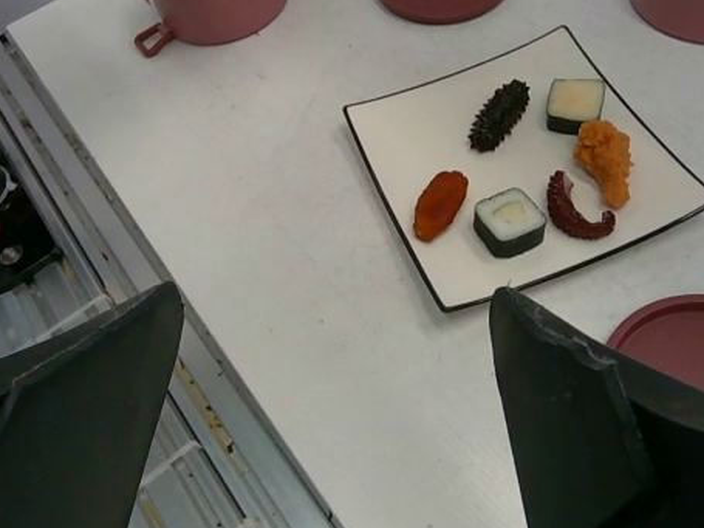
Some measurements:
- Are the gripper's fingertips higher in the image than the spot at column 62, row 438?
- Yes
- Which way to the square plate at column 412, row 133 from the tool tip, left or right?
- Right
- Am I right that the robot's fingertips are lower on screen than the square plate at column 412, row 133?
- Yes
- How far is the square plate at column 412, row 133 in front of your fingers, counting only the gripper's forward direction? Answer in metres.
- ~0.30 metres
